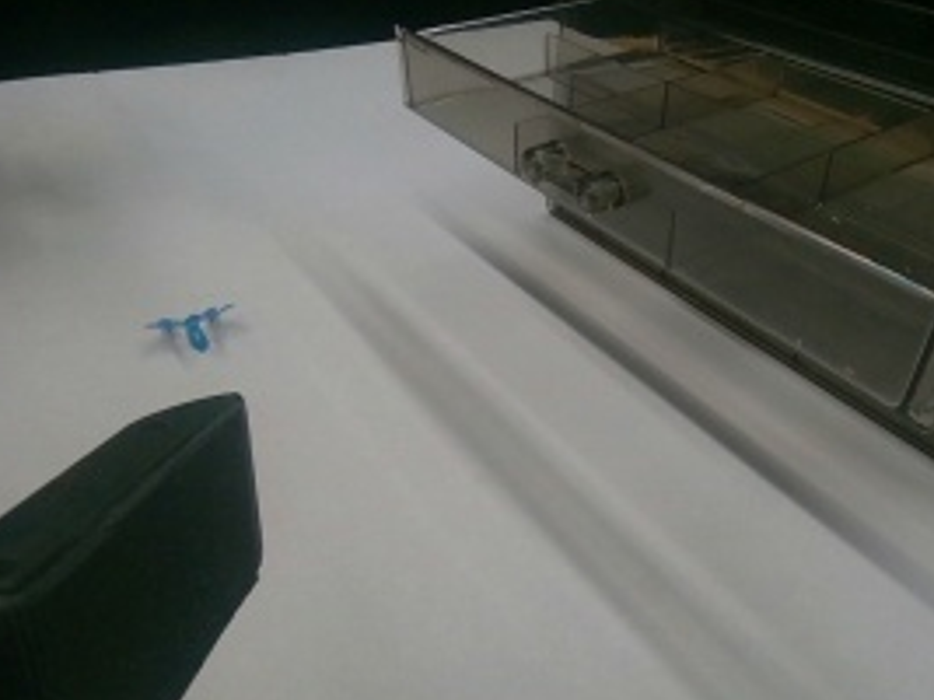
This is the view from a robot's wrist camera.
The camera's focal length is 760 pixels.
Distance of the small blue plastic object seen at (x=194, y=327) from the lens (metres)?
0.288
